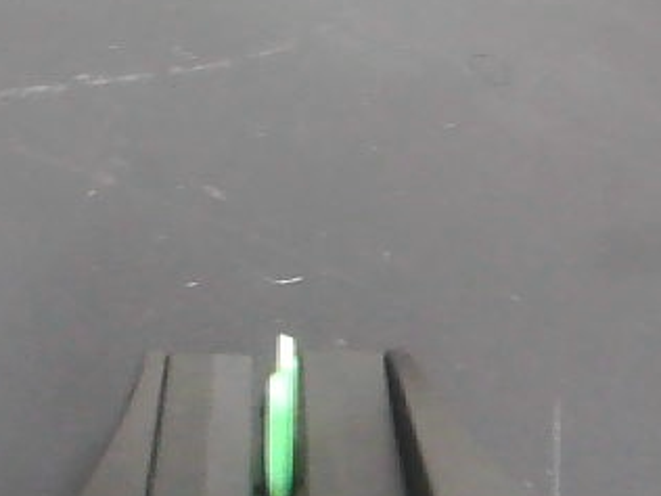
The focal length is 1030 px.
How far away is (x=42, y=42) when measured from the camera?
0.830 ft

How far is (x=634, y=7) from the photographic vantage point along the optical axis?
29.4 cm

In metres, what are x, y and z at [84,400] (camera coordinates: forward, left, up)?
(0.204, 0.048, -0.030)

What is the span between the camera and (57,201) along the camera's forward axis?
228 mm

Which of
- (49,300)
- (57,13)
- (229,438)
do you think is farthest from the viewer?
(57,13)

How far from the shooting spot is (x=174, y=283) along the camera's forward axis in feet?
0.726

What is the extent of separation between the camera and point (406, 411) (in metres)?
0.102

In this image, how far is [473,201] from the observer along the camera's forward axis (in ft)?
0.808

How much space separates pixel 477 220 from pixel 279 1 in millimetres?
83

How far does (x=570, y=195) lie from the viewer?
25.2 cm

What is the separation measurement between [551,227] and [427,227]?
0.097ft

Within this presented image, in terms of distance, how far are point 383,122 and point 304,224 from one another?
3.9 centimetres

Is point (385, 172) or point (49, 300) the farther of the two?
point (385, 172)

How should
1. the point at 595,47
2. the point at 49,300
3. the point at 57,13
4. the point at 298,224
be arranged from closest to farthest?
the point at 49,300, the point at 298,224, the point at 57,13, the point at 595,47

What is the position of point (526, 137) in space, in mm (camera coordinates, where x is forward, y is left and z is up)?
(260, -49, 28)

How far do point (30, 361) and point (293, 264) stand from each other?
0.059m

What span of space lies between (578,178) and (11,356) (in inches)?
5.47

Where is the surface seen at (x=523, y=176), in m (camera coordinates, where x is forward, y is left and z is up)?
(0.253, -0.047, 0.017)

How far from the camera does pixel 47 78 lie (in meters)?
0.247

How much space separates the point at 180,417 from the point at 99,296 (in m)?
0.120

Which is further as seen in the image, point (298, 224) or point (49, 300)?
point (298, 224)

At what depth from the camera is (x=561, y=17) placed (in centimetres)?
28.7

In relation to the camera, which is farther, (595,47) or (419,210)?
(595,47)
